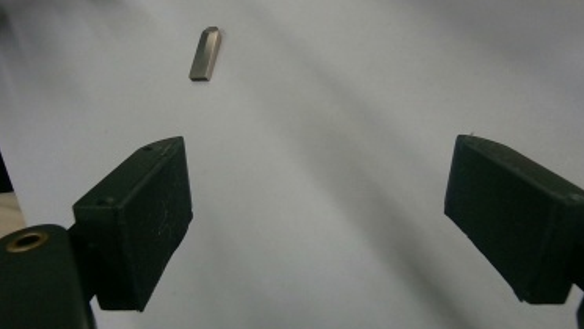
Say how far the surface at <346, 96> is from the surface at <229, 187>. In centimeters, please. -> Roughly 7.6 centimeters in a straight line.
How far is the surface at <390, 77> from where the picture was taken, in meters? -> 0.174 meters, roughly.
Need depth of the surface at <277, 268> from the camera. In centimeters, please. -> Roughly 15.3 centimeters from the viewpoint.
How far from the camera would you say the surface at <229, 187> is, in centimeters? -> Maybe 17.5 centimeters.
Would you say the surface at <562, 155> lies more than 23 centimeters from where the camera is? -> No.
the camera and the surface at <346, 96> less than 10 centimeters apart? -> No.
